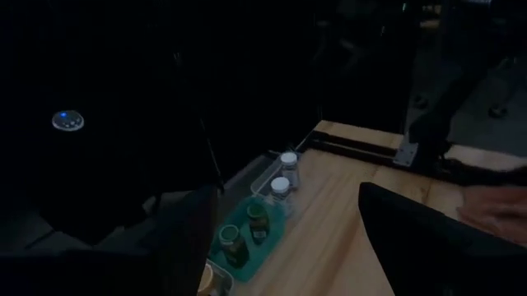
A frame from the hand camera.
What is the longest dimension of the green-topped spice jar seen at [233, 242]?
Answer: 10.0 cm
Looking at the picture, what's the actual width of the green-topped spice jar seen at [233, 242]?
Answer: 5.0 cm
which is nearer, the green-topped spice jar seen at [233, 242] or the lid seen at [281, 182]
Answer: the green-topped spice jar
What distance separates the lid seen at [281, 182] from the green-topped spice jar seen at [233, 242]?
Answer: 18.9 cm
